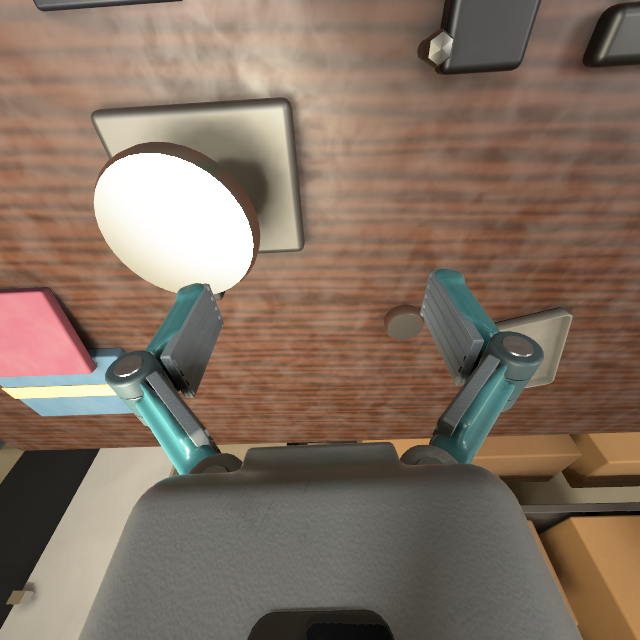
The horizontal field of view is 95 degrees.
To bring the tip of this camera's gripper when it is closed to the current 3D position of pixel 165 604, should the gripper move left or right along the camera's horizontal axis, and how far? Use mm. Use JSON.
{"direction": "left", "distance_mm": 22}

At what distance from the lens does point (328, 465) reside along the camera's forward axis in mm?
58

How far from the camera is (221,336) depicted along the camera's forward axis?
0.572 metres

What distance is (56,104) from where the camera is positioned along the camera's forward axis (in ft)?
1.060

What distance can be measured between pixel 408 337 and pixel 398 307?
2.57 inches

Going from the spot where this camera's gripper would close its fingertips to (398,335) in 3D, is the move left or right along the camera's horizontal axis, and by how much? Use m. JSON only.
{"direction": "right", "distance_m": 0.146}

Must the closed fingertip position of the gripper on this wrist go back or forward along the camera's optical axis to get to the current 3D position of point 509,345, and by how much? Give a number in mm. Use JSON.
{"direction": "back", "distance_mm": 47}

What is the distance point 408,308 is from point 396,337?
0.063 meters

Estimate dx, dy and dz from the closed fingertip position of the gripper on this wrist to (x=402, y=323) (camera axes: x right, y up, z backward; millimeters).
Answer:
(147, -17, -383)

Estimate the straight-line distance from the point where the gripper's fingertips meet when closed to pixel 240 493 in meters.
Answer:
0.095

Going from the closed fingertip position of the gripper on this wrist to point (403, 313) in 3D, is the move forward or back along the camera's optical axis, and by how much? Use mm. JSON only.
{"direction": "forward", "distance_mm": 370}

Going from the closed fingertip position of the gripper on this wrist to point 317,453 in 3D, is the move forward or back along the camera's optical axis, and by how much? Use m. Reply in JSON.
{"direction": "back", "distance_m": 0.075}

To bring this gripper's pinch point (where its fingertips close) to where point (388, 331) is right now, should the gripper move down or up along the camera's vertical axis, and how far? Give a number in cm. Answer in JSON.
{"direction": "down", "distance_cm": 3.2}

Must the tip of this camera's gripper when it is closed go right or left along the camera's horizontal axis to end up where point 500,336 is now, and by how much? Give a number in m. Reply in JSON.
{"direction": "right", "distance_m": 0.058}

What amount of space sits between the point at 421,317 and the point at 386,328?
64 millimetres

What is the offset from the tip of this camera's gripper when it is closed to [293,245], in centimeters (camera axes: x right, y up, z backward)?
(-3.7, 9.5, -27.6)

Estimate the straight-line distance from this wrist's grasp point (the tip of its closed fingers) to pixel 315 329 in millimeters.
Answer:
426

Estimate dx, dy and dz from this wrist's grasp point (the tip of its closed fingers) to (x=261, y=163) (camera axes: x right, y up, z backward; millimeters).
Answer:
(-69, 173, -205)

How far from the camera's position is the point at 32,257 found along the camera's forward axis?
1.481 ft

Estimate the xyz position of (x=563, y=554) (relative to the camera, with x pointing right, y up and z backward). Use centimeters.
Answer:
(93.7, -90.2, -111.7)
